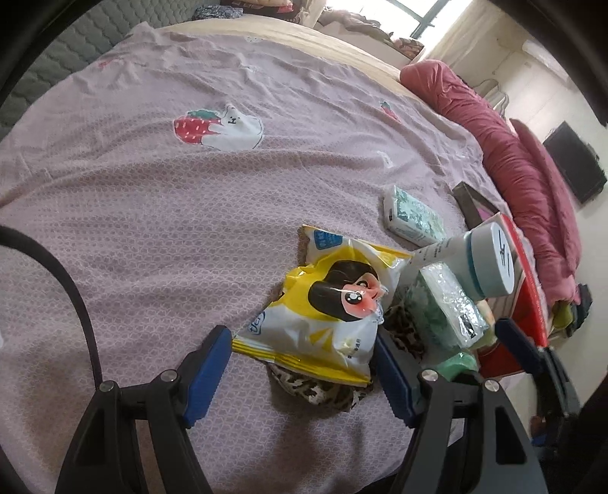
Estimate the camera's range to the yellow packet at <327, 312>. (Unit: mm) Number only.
113
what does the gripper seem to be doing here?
it seems to be picking up or moving a snack-style packet on the bed.
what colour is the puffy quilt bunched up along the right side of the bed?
pinkish red
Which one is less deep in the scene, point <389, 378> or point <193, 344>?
point <389, 378>
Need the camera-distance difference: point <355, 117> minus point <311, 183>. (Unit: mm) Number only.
122
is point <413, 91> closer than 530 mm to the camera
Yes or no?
No
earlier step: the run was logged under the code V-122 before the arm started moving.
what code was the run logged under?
it was logged under V-122.
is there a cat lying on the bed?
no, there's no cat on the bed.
